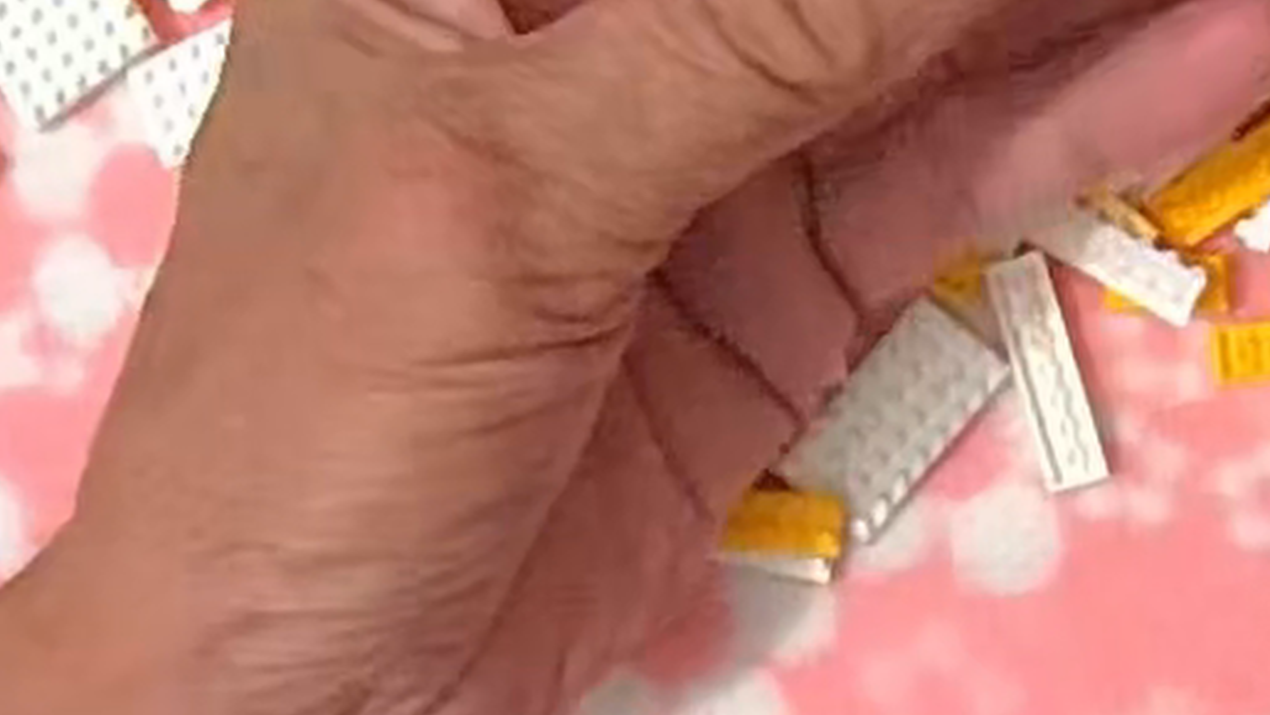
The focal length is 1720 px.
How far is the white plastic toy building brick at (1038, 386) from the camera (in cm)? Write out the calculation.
Endpoints: (1011, 258), (1083, 489)
True size ≈ 3.3 cm
Size in pixels = √((1083 - 1011)² + (489 - 258)²) = 242 px
Distance from the camera = focal length · true size / size in pixels = 1720 · 3.3 / 242 = 23.5 cm
